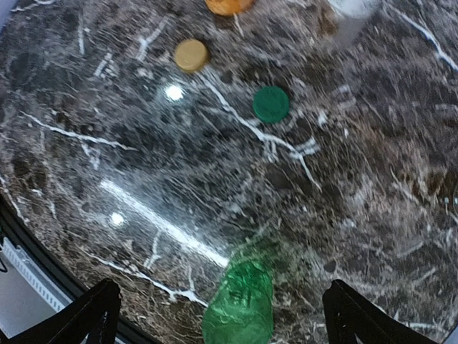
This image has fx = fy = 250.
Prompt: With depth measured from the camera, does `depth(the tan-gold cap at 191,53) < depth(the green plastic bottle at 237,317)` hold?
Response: no

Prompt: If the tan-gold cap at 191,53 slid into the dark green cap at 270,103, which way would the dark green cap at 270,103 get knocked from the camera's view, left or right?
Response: right

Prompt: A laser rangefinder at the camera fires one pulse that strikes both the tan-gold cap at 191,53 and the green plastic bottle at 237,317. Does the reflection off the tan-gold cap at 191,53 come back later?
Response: yes

